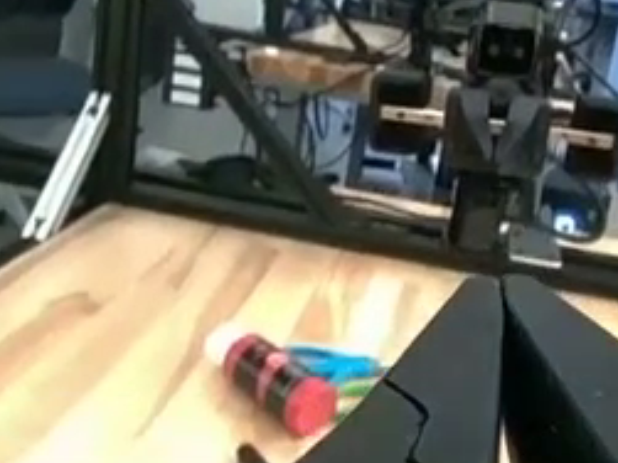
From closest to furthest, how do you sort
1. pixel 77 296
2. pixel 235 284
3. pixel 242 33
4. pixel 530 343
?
pixel 530 343 → pixel 77 296 → pixel 235 284 → pixel 242 33

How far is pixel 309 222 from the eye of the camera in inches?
30.81

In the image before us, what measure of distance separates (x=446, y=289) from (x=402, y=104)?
0.654 feet

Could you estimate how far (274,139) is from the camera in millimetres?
764

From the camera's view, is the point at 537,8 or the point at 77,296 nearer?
the point at 537,8

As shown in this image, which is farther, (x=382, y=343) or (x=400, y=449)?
(x=382, y=343)

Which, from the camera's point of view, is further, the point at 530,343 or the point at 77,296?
the point at 77,296

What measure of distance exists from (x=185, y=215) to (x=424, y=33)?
3.388ft

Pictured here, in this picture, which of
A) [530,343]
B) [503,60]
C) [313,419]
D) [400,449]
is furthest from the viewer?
[503,60]

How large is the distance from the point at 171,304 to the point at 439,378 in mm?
573

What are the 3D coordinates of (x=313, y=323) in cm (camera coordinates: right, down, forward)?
(0.6, 7.0, 62.6)

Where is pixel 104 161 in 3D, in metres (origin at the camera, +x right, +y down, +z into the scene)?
(-0.189, -0.068, 0.795)

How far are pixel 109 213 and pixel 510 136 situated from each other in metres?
0.418

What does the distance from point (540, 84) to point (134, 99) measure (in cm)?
39.2

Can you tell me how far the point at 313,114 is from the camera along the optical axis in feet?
5.714

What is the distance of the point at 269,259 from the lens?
2.416ft

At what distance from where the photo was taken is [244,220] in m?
0.793

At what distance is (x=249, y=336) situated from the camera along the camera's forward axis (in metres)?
0.532

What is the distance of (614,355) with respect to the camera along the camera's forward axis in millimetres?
77

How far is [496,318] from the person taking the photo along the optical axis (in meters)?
0.089

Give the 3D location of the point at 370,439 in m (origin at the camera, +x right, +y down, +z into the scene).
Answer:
(0.005, 0.016, 0.065)

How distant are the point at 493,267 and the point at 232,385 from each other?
1.042 ft

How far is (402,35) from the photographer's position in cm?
185.9
